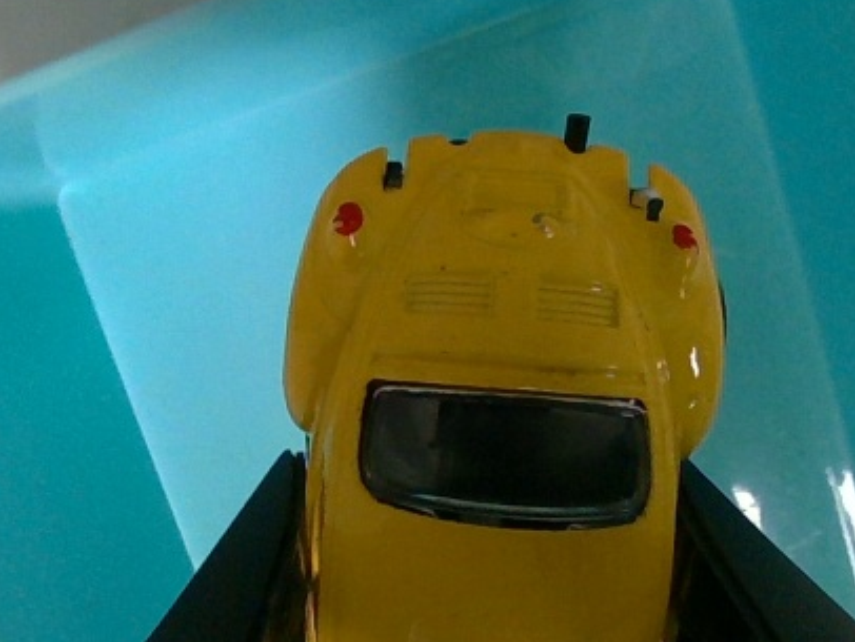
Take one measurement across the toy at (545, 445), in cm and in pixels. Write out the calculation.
Actual span ≈ 3.8 cm
Edge pixels: (311, 447), (696, 444)
Apparent span = √((696 - 311)² + (447 - 444)²) = 385 px
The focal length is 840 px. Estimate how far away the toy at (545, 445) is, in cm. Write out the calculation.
Distance = focal length · actual span / apparent span = 840 · 3.8 / 385 = 8.3 cm
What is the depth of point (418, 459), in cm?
7.6
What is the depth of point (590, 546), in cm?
7.6
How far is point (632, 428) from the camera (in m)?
0.076
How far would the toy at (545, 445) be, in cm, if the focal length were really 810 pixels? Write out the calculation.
Distance = focal length · actual span / apparent span = 810 · 3.8 / 385 = 8.0 cm
